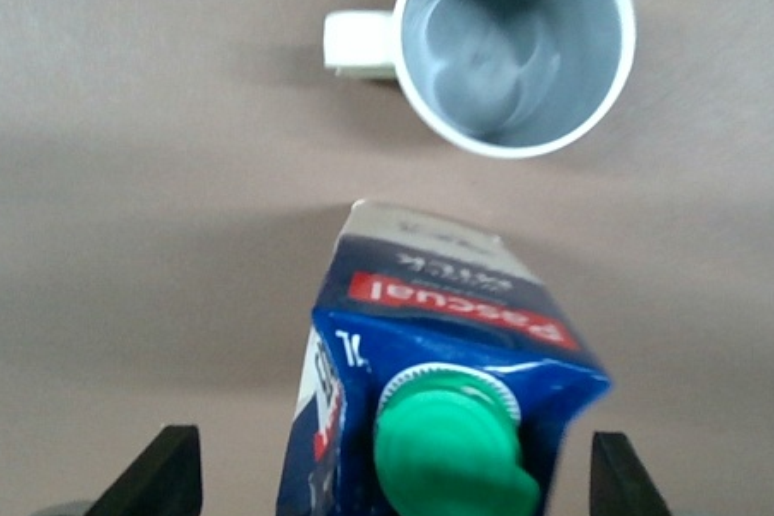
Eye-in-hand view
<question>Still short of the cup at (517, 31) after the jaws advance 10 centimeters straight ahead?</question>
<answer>Yes</answer>
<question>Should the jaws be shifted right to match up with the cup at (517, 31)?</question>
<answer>Yes</answer>
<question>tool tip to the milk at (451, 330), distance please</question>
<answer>I'd put it at 0.041 meters.</answer>
